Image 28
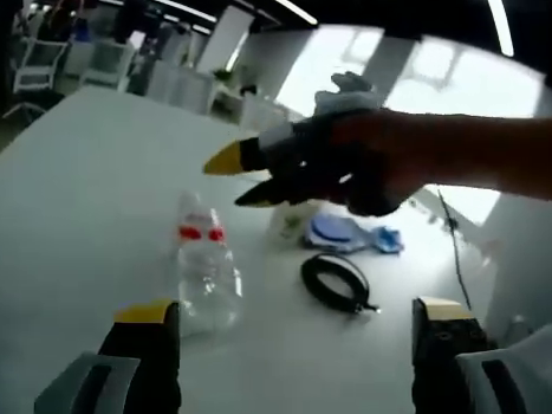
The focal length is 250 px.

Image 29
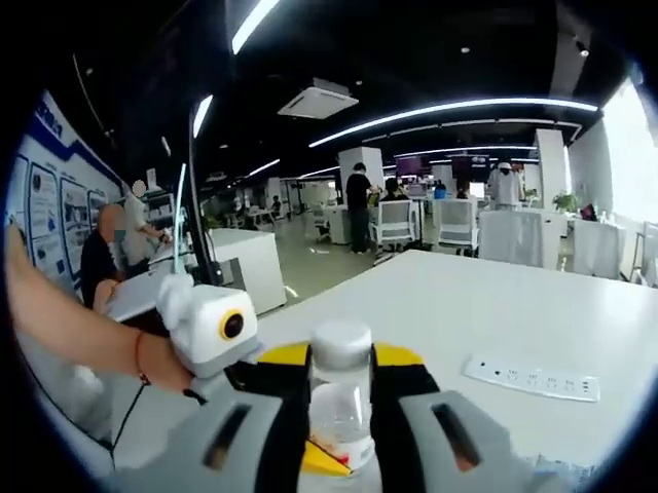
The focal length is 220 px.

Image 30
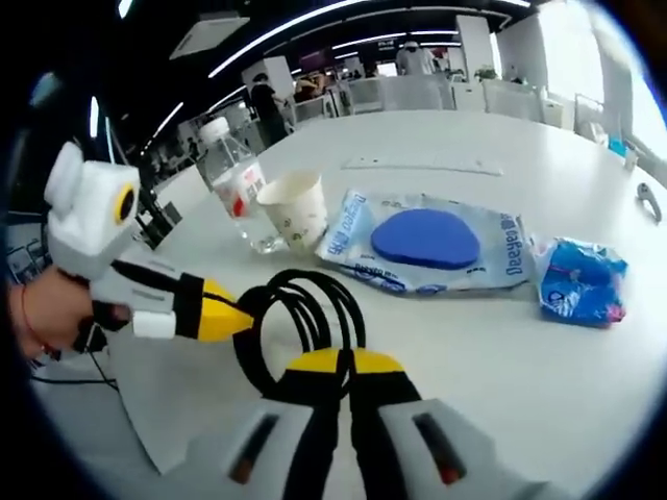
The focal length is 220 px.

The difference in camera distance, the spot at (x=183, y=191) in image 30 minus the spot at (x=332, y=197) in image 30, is 115.6 centimetres.
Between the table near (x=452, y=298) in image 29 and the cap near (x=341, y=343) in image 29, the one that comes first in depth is the cap.
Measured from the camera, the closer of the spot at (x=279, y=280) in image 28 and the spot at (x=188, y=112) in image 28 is the spot at (x=279, y=280) in image 28.
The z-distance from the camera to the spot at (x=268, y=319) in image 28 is 24.4 centimetres.
